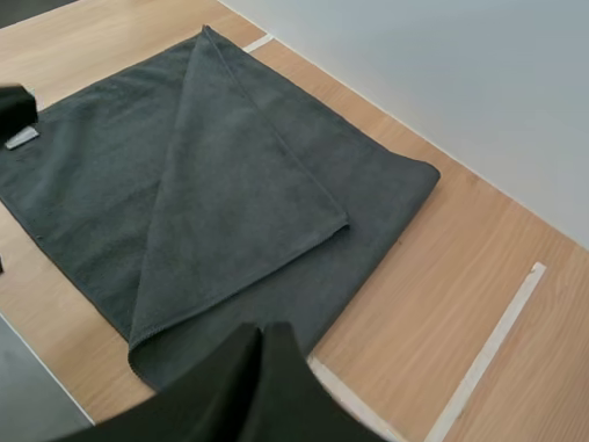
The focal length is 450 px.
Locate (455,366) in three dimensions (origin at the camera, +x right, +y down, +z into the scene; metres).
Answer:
(0.142, 0.128, 0.388)

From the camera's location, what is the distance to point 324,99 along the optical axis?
56.3 cm

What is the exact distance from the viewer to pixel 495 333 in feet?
1.34

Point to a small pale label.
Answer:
(20,137)

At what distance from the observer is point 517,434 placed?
1.183 feet

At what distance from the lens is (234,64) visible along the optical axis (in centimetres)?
57.6

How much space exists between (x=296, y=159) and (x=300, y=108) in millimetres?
85

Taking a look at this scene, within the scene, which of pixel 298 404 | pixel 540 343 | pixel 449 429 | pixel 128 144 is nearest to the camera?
pixel 298 404

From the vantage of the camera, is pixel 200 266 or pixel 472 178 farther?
pixel 472 178

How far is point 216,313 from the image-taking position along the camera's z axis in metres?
0.39

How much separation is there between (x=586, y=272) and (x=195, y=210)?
0.41 m

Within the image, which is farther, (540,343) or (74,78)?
(74,78)

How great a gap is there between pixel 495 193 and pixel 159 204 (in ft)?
1.21

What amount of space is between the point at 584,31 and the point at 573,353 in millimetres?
286

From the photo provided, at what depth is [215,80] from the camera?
0.55 metres

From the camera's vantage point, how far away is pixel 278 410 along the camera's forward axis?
0.235 ft

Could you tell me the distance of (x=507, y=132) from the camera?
460 millimetres

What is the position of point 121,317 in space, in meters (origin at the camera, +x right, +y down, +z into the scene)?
(-0.145, 0.081, 0.383)
